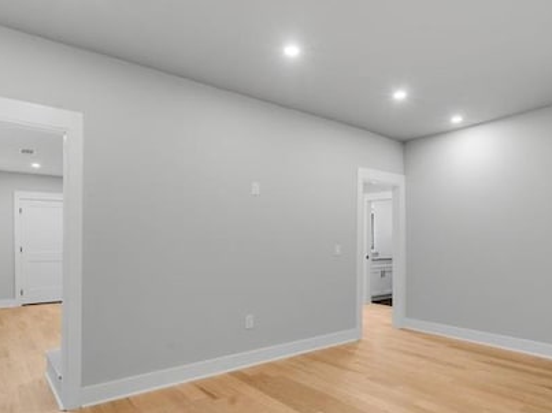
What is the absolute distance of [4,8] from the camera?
2668 mm

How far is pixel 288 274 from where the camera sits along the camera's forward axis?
161 inches

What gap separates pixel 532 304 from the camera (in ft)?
12.5

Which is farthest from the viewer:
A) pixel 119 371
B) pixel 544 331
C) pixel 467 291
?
pixel 467 291

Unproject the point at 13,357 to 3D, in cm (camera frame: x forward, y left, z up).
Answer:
(422, 276, -163)

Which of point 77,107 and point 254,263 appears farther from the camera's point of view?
point 254,263

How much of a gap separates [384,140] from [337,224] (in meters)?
1.51

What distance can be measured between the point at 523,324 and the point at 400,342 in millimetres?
1390

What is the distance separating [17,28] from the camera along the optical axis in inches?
114

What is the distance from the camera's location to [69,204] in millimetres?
2968

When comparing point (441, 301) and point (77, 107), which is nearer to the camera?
point (77, 107)

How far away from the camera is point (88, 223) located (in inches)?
119

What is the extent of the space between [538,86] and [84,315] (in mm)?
4389

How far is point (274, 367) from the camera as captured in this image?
11.9 ft

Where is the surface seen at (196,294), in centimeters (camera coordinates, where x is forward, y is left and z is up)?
(347, 70, -81)

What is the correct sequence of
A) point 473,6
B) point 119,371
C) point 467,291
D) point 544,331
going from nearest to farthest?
point 473,6
point 119,371
point 544,331
point 467,291

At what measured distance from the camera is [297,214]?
422 cm

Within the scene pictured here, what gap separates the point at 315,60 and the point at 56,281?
7158mm

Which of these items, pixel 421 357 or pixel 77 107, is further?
pixel 421 357

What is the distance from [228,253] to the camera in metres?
3.69

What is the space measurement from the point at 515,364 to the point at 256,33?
3.84m

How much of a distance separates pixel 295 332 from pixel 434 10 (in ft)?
10.6

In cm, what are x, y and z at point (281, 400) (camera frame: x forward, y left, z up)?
(286, -5, -152)
